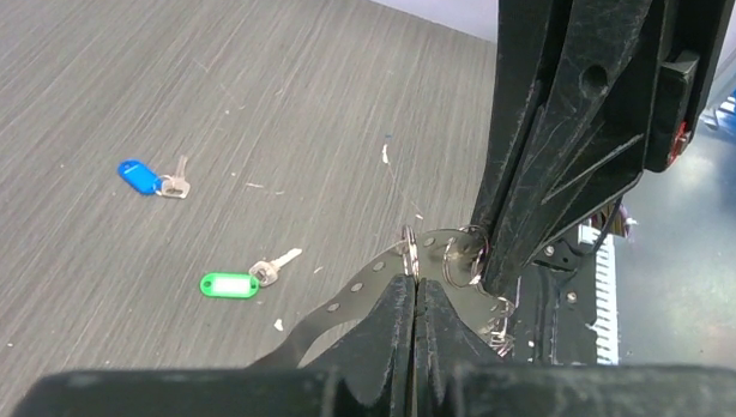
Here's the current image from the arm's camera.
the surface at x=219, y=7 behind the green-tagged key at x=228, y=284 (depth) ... 23.2 cm.
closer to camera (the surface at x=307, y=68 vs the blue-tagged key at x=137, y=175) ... The blue-tagged key at x=137, y=175.
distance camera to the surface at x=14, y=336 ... 42.0 cm.
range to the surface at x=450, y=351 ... 8.6 cm.
